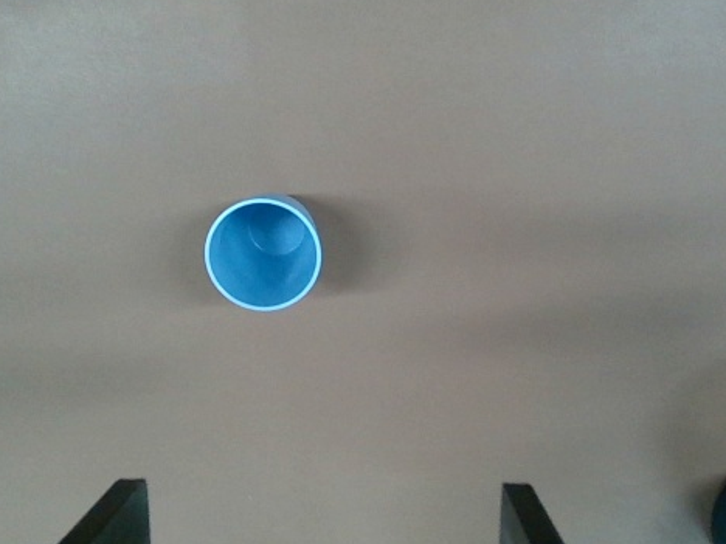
With point (124, 96) set to zero depth, point (649, 445) sits at 9.2cm.
With point (321, 78) set to zero depth, point (349, 462) sits at 9.2cm.
The z-distance from the camera to point (532, 200) is 50.6cm.
From the viewpoint of this photo, point (152, 107) is 48.2cm away.
Looking through the camera, point (231, 282) is about 45.0cm away.
The real-world distance between point (231, 282) and point (152, 107) is approximately 16.0cm.
